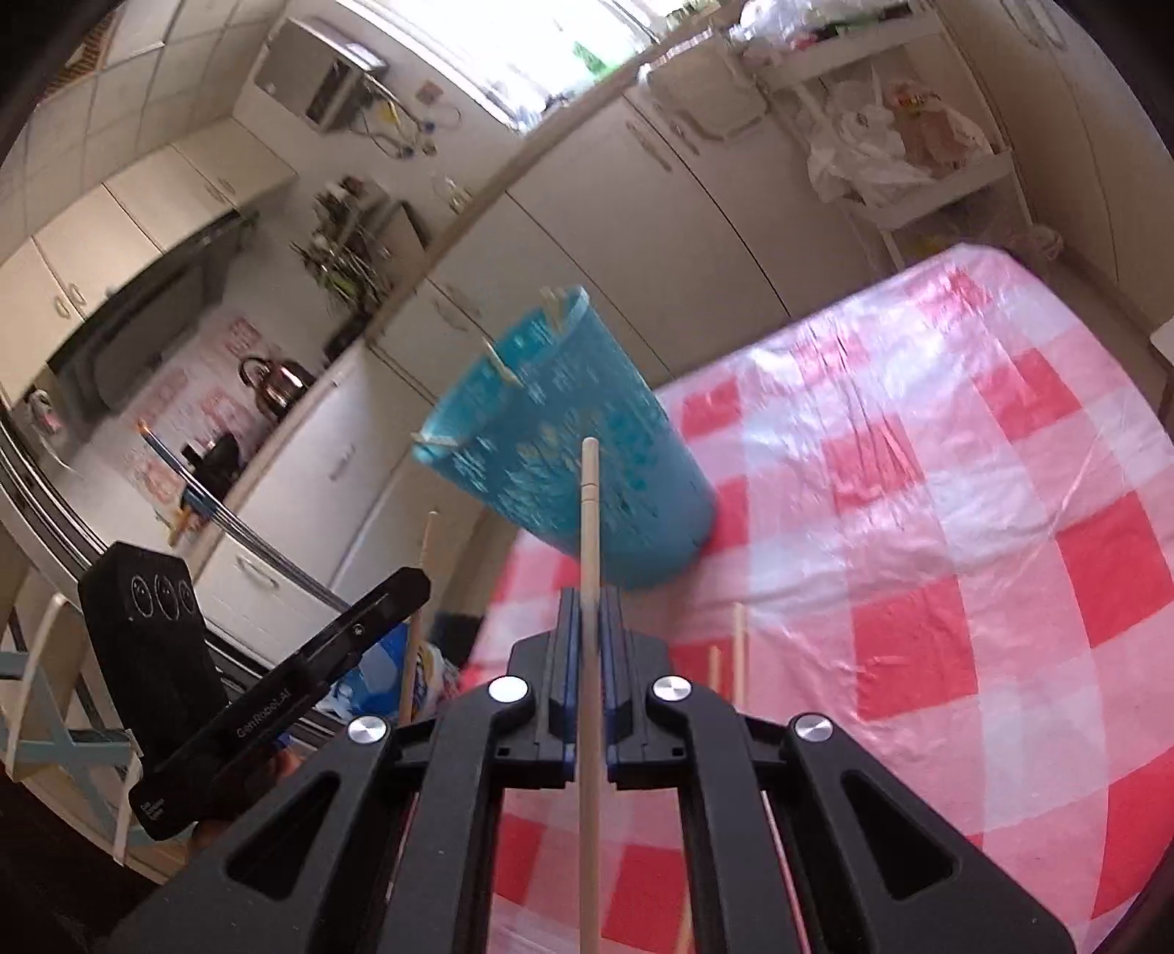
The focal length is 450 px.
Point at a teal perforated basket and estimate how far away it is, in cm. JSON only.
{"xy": [507, 442], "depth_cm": 19.6}
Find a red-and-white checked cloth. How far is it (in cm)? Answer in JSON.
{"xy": [943, 534], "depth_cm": 16.1}
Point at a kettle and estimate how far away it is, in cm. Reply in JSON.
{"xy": [279, 382], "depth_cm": 128.6}
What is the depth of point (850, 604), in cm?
18.0
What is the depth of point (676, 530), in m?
0.258
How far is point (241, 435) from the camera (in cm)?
136.3
